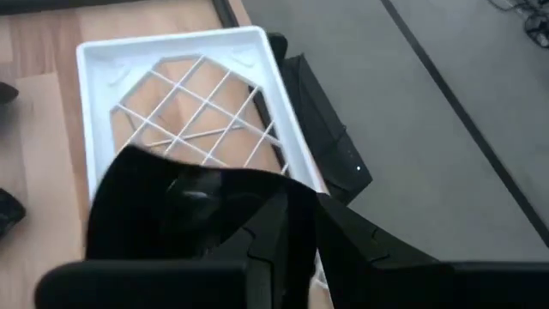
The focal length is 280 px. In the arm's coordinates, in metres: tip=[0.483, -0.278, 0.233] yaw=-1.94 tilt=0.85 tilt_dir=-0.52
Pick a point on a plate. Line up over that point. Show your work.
Plate: at (185, 210)
Where the gripper would land: (303, 204)
Offset right in the picture ≈ -0.048 m
Offset up in the picture ≈ 0.004 m
Picture right, in the arm's axes = (cos(yaw), sin(yaw)) = (cos(-1.94), sin(-1.94)) = (-0.361, -0.933)
Picture up, in the arm's axes = (-sin(yaw), cos(yaw)) = (0.933, -0.361)
Move = offset right · picture right + offset up · picture up = -0.048 · (-0.361, -0.933) + 0.004 · (0.933, -0.361) = (0.021, 0.043) m
Goal = tip + move = (0.483, -0.278) + (0.021, 0.043) = (0.504, -0.235) m
Length of the move = √(0.021² + 0.043²) = 0.048 m
Already lined up (within 0.02 m)? 0.048 ≥ 0.02, so no
